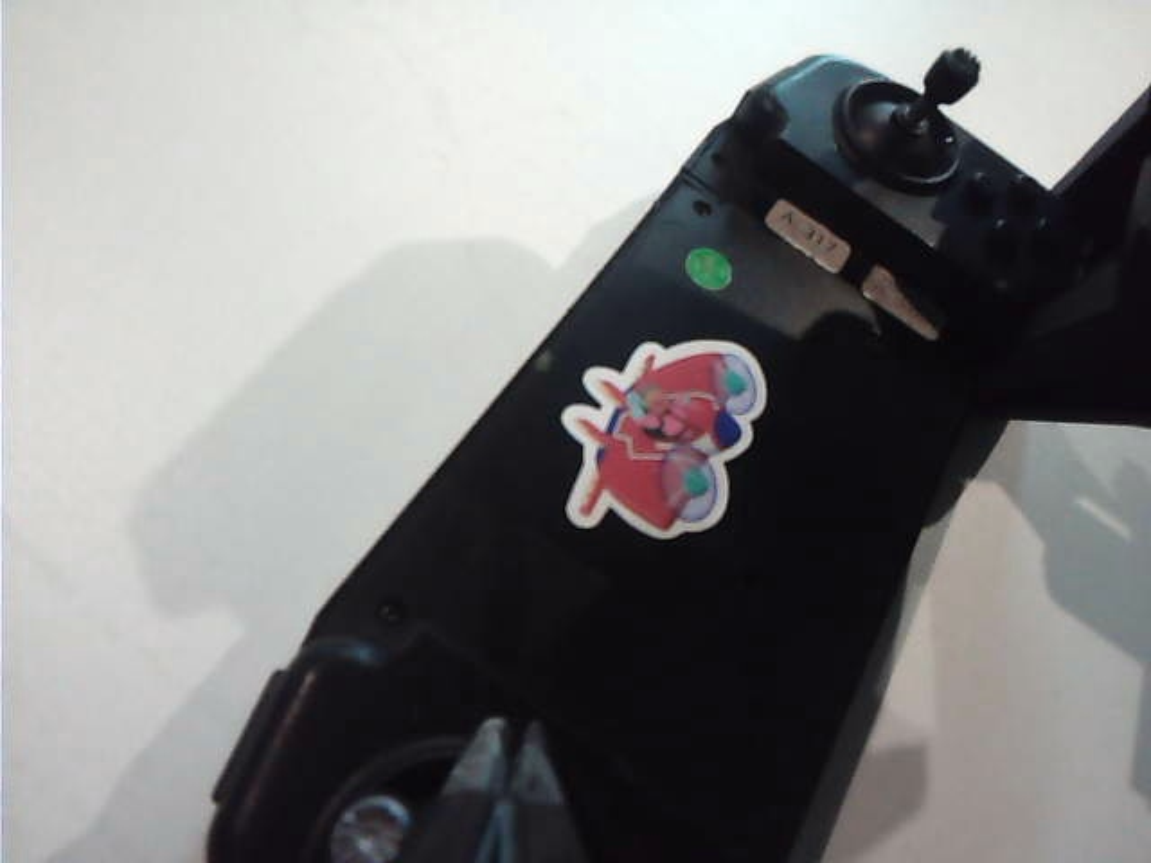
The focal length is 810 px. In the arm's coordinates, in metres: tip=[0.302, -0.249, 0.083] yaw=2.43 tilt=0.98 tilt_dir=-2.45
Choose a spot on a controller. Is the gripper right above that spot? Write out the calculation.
Controller: pixel (650, 565)
Spot straight below the gripper: (457, 784)
Gap right in the picture ≈ 0.027 m
Gap up in the picture ≈ 0.034 m
Picture right, in the arm's axes = (cos(yaw), sin(yaw)) = (cos(2.43), sin(2.43)) = (-0.757, 0.653)
Picture up, in the arm's axes = (-sin(yaw), cos(yaw)) = (-0.653, -0.757)
Move = gap right * picture right + gap up * picture up = 0.027 * (-0.757, 0.653) + 0.034 * (-0.653, -0.757) = (-0.043, -0.008) m
New position = tip + move = (0.302, -0.249) + (-0.043, -0.008) = (0.259, -0.257) m
Distance to move = sqrt((-0.043)^2 + (-0.008)^2) = 0.044 m
Lined up (within 0.02 m)? 0.044 >= 0.02, so no
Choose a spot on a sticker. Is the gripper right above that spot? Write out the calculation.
Sticker: pixel (673, 414)
Spot straight below the gripper: (457, 784)
Gap right in the picture ≈ 0.032 m
Gap up in the picture ≈ 0.064 m
Picture right, in the arm's axes = (cos(yaw), sin(yaw)) = (cos(2.43), sin(2.43)) = (-0.757, 0.653)
Picture up, in the arm's axes = (-sin(yaw), cos(yaw)) = (-0.653, -0.757)
Move = gap right * picture right + gap up * picture up = 0.032 * (-0.757, 0.653) + 0.064 * (-0.653, -0.757) = (-0.066, -0.028) m
New position = tip + move = (0.302, -0.249) + (-0.066, -0.028) = (0.236, -0.277) m
Distance to move = sqrt((-0.066)^2 + (-0.028)^2) = 0.072 m
Lined up (within 0.02 m)? 0.072 >= 0.02, so no
